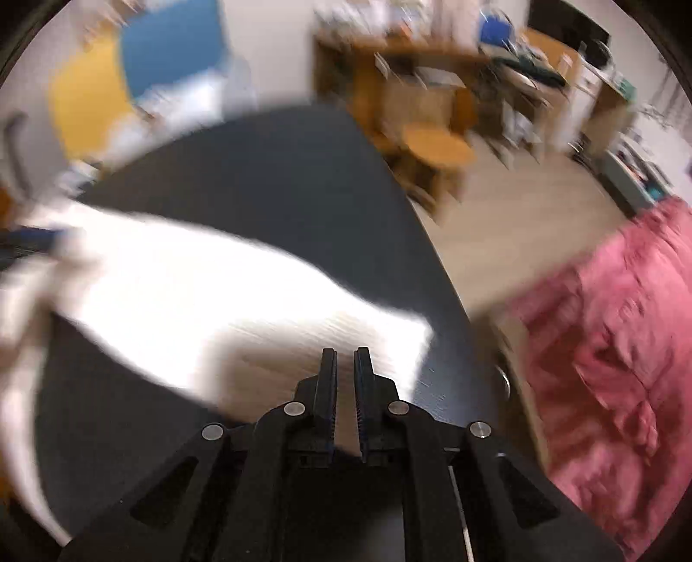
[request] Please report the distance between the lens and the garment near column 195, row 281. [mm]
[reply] Around 171 mm.
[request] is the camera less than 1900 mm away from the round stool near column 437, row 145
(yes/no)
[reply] Yes.
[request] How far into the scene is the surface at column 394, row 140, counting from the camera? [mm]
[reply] Around 841 mm.
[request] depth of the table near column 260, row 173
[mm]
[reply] Around 234 mm.
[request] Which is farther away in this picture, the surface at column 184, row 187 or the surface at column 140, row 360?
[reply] The surface at column 184, row 187.
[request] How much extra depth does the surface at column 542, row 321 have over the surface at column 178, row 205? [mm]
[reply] Around 130 mm.
